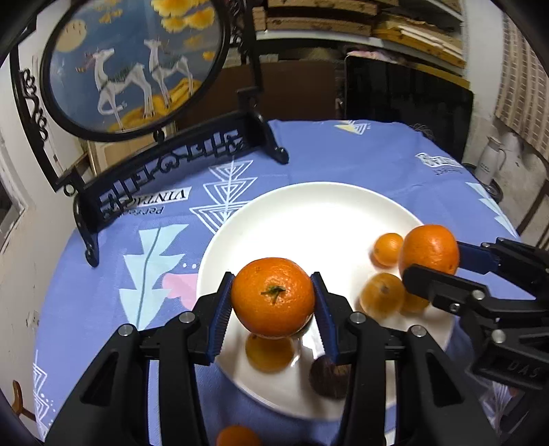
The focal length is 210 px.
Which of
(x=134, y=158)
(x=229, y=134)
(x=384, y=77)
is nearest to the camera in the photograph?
(x=134, y=158)

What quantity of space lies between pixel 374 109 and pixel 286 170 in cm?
90.9

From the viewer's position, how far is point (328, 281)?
20.1 centimetres

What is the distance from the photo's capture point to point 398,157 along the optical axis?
0.36m

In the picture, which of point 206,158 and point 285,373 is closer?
point 285,373

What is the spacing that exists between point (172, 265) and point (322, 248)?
7.00 inches

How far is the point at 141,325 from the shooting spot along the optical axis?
7.13 inches

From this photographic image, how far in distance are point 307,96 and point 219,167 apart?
2.595 ft

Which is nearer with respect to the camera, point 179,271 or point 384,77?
point 179,271

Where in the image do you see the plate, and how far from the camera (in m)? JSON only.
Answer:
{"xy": [308, 205], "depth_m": 0.259}

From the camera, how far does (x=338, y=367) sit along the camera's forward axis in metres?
0.12

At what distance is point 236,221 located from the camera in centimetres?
23.1

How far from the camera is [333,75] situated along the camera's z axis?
817mm

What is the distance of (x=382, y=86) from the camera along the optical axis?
5.442 feet

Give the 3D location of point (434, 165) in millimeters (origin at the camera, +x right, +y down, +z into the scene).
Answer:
(337, -123, 327)

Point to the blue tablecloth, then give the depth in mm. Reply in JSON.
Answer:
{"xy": [308, 161], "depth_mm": 368}

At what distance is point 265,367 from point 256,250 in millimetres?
127

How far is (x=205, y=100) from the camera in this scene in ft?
2.89

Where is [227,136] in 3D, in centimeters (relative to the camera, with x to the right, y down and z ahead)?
(-8.1, -16.3, 35.7)
